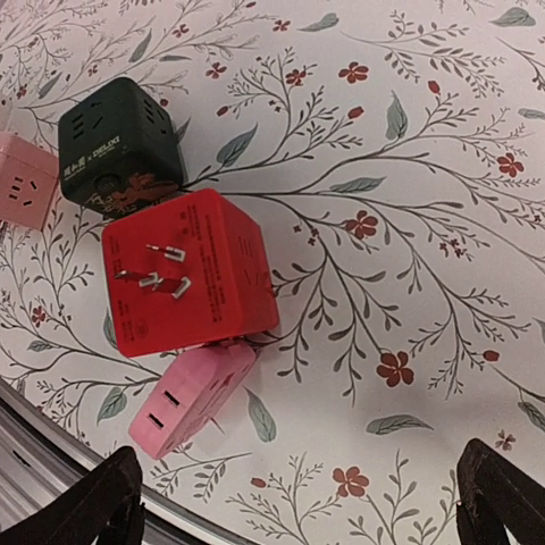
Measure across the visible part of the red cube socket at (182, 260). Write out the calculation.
Physical size ≈ 5.9 cm
Endpoints: (170, 200), (201, 344)
Size in the image = √((201 − 170)² + (344 − 200)²) = 147 px
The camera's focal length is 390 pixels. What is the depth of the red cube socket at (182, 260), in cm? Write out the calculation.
Distance = focal length × physical size ÷ size in the image = 390 × 5.9 ÷ 147 = 15.7 cm
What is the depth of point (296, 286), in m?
0.20
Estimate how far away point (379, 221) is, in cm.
19.3
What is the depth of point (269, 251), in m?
0.20
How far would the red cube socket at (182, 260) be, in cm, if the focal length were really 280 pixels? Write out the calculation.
Distance = focal length × physical size ÷ size in the image = 280 × 5.9 ÷ 147 = 11.2 cm
